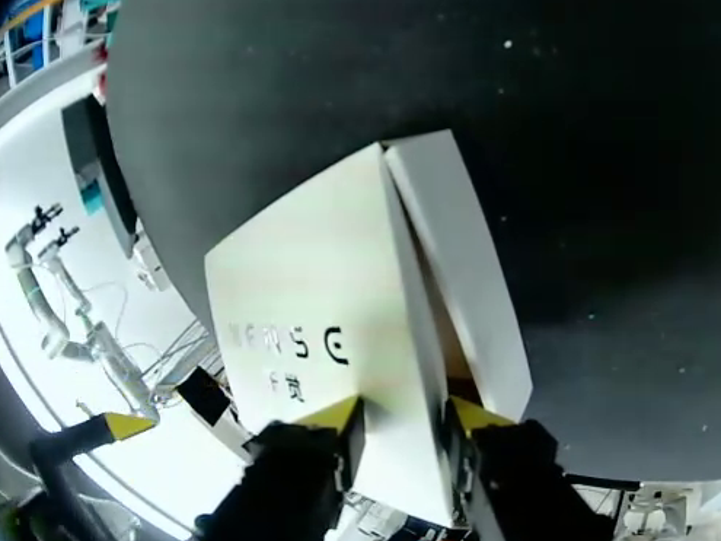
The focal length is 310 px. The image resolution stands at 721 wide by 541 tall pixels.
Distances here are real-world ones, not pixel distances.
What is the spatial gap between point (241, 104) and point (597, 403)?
27.7 centimetres

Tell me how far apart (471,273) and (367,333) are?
0.042 m

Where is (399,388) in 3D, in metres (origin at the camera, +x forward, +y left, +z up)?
(0.097, -0.013, -0.040)

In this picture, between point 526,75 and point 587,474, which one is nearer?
point 526,75

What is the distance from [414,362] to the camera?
0.091 meters

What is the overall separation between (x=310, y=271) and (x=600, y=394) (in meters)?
0.159

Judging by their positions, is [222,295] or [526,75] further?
[222,295]

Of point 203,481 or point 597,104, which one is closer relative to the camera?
point 597,104

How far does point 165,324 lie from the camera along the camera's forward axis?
2.640m

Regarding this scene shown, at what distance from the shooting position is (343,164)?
98mm

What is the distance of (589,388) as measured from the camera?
118 millimetres

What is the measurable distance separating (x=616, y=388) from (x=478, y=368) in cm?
9.2

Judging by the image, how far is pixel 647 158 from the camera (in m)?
0.059

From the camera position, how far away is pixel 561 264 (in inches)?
3.95

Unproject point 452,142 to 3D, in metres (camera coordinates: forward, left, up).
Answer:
(0.102, -0.033, 0.048)

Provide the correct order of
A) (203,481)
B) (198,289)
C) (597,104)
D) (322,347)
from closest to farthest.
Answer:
1. (597,104)
2. (322,347)
3. (198,289)
4. (203,481)

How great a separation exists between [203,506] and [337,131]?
393.3cm

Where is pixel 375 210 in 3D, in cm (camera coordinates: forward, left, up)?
(9.3, -0.4, 1.8)

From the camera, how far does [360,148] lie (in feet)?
0.430

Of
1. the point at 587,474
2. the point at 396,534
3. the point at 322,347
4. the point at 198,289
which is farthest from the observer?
the point at 396,534

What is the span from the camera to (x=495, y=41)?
0.072 meters

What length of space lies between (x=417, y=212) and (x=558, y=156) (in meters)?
0.053

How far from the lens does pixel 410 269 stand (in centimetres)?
9.0
